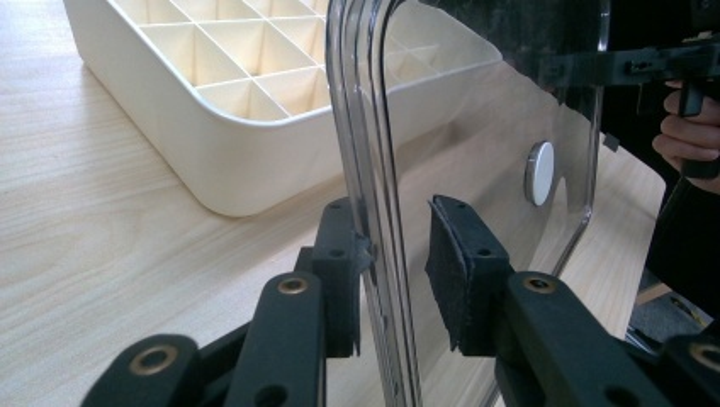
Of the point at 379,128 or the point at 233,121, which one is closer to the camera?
the point at 379,128

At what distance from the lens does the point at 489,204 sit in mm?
204

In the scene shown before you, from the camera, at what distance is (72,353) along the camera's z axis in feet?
0.485

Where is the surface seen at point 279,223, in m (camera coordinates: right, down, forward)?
(-0.049, 0.012, 0.225)

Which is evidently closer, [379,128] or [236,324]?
[379,128]

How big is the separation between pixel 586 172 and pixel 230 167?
0.300 metres

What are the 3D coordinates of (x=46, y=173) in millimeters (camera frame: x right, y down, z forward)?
(-164, -16, 191)

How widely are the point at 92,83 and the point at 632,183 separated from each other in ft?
1.827

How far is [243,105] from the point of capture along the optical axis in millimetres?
232

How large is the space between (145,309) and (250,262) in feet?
0.176

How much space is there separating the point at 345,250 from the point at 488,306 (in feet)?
0.105

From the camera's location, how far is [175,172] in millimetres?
215

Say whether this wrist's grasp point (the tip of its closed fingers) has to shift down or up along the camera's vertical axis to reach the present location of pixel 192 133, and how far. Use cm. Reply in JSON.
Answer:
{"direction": "up", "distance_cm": 4.1}

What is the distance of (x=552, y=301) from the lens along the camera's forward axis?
66 millimetres

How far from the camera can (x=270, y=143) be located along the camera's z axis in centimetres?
17.2

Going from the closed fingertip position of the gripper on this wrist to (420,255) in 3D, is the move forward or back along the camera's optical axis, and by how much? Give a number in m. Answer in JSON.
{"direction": "forward", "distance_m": 0.042}

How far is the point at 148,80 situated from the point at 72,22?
10.3 centimetres

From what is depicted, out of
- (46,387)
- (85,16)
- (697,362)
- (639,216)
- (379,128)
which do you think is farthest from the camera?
(639,216)

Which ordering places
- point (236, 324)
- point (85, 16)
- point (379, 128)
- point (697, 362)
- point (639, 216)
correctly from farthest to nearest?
point (639, 216)
point (85, 16)
point (236, 324)
point (379, 128)
point (697, 362)

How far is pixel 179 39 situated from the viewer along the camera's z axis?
240mm

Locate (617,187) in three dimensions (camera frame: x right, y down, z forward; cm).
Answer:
(30.0, -1.9, 42.8)

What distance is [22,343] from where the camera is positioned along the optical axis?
0.145 metres

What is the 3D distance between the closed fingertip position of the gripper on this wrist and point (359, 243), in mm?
27

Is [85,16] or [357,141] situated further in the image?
[85,16]

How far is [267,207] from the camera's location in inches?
8.72

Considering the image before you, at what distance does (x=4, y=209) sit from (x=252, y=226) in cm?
11.4

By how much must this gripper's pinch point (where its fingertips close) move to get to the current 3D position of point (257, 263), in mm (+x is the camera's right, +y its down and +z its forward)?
(-66, 25, 89)
